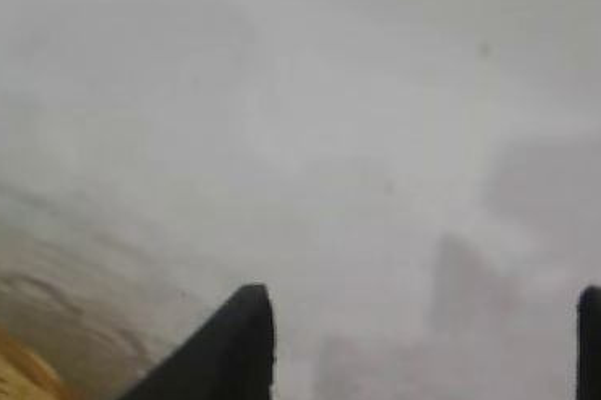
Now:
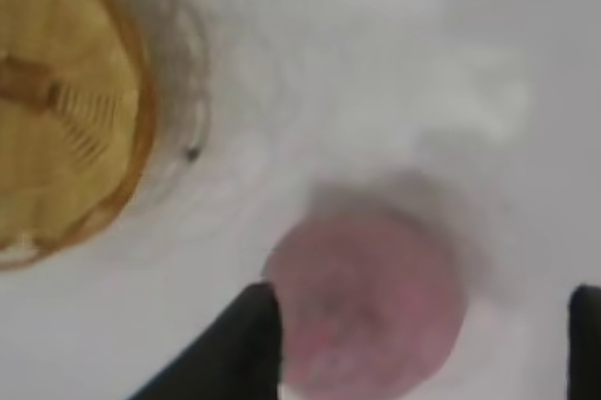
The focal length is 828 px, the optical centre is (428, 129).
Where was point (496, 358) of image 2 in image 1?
out of view
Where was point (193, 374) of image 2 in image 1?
on the gripper
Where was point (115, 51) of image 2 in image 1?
out of view
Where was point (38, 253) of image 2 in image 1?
out of view
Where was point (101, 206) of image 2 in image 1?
out of view
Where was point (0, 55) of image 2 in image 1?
out of view
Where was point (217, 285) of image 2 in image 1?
out of view
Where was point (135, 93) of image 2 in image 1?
out of view
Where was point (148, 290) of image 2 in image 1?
out of view
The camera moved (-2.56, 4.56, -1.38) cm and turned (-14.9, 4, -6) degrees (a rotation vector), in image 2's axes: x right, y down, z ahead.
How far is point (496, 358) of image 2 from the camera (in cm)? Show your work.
Same point in image 1: out of view, so can't triangulate
Depth by eye ≈ 28.9 cm
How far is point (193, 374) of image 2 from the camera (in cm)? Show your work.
Same point in image 1: it moves with the camera, so can't triangulate
Depth by eye ≈ 9.2 cm
